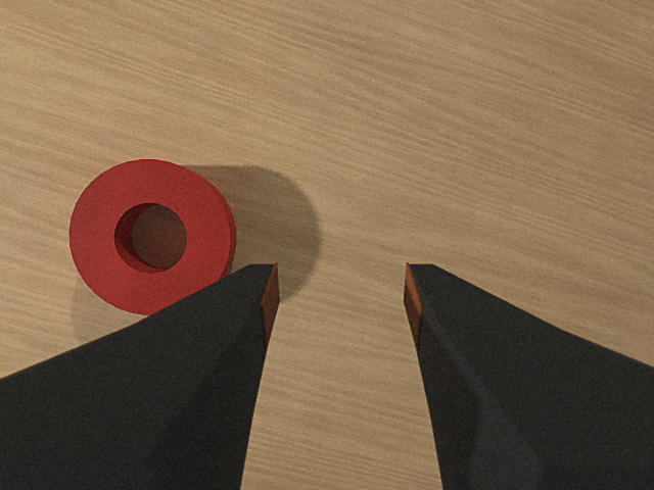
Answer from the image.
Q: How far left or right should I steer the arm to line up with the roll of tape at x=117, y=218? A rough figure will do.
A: The arm's lateral step to align the jaws with the roll of tape is 10 centimetres left.
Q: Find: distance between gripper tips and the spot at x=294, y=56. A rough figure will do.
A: The distance from the fingertips to the spot at x=294, y=56 is 14 centimetres.
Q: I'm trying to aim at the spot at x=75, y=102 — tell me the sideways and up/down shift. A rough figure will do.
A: Centering the claw on the spot at x=75, y=102 means moving it 13 centimetres left and 4 centimetres up.
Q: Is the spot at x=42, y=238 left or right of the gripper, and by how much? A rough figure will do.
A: The sideways correction needed to align the end effector with the spot at x=42, y=238 is 15 centimetres left.
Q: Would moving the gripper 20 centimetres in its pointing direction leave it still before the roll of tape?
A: no
